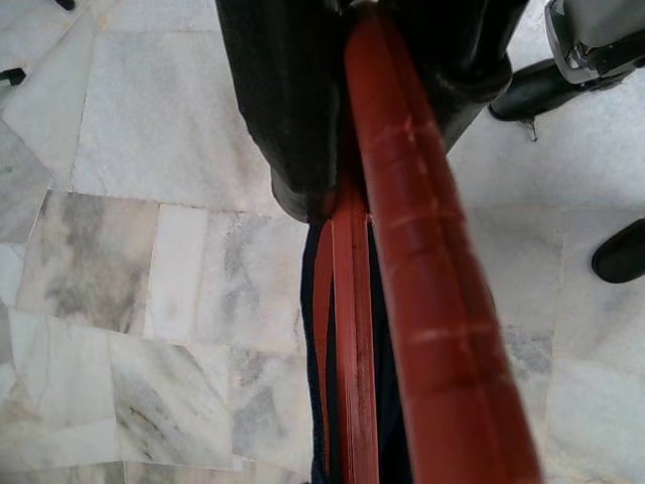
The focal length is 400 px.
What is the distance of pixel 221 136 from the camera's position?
728mm

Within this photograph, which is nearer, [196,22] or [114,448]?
[196,22]

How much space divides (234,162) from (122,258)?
333 millimetres

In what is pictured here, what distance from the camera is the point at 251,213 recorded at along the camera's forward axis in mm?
743

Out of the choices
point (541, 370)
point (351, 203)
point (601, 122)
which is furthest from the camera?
point (541, 370)

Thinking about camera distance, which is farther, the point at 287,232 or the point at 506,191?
the point at 287,232

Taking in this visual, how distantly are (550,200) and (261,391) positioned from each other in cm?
63.1

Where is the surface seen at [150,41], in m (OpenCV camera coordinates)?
(-0.315, -0.375, 0.733)

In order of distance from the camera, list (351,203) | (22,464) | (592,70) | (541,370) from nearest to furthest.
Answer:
(351,203) → (592,70) → (541,370) → (22,464)

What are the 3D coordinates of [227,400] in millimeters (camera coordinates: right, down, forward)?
(-202, 324, 846)

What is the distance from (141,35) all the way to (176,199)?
303 millimetres

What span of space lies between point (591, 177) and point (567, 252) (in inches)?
4.49

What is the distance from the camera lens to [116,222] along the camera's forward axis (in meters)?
0.83

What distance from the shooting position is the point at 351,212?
8.1 centimetres

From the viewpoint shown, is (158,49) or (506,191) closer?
(506,191)

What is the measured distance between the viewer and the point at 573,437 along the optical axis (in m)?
0.67

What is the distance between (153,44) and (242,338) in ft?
1.89

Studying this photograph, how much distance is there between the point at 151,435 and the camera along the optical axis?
0.93m

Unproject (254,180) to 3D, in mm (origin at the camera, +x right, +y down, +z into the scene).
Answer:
(-123, -119, 728)

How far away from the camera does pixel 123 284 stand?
0.85 meters

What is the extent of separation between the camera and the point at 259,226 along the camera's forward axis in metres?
0.74

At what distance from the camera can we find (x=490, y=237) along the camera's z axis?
640 mm

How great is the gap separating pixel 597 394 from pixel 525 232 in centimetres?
29.2
